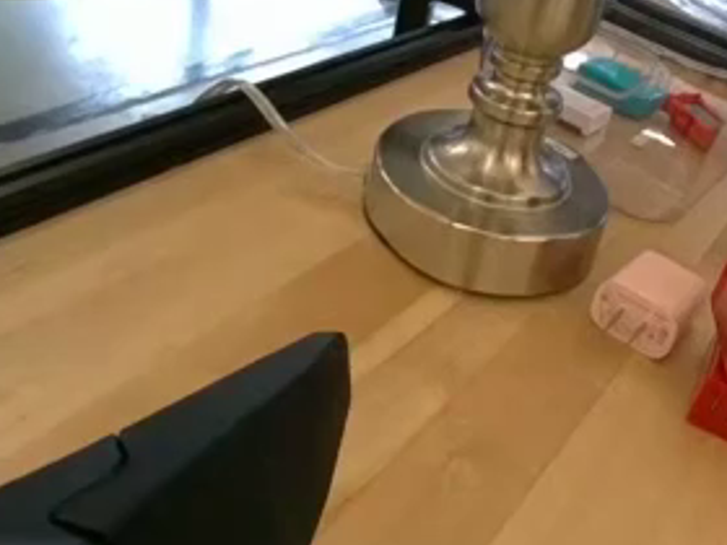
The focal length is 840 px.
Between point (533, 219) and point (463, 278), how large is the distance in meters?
0.044

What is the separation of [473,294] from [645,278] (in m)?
0.083

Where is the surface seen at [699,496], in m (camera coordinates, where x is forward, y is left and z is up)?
(0.322, -0.134, -0.091)

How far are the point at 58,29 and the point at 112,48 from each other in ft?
0.528

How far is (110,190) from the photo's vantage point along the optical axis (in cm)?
42.8

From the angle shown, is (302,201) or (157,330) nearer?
(157,330)

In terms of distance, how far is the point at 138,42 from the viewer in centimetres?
258.9

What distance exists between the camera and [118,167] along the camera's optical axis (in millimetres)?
429

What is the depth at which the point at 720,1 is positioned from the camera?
86.1cm

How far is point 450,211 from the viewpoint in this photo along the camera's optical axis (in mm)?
396

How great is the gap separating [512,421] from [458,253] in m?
0.090

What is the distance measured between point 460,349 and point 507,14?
5.92 inches

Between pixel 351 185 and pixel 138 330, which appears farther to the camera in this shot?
pixel 351 185

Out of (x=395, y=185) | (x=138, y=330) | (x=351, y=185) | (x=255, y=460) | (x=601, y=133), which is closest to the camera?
(x=255, y=460)

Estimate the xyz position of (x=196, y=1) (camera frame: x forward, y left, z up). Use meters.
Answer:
(2.911, 0.542, 0.907)

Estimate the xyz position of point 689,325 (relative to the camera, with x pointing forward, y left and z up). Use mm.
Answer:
(384, -156, -26)

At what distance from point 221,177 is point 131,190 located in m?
0.045

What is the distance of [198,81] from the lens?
2.473 meters

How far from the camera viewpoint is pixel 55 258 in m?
0.385

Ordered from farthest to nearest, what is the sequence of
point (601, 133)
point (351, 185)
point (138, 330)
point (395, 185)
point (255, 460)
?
point (601, 133) → point (351, 185) → point (395, 185) → point (138, 330) → point (255, 460)

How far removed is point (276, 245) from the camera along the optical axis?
1.361 ft

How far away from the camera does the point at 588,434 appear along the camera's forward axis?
0.342m

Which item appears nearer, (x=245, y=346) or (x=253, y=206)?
(x=245, y=346)
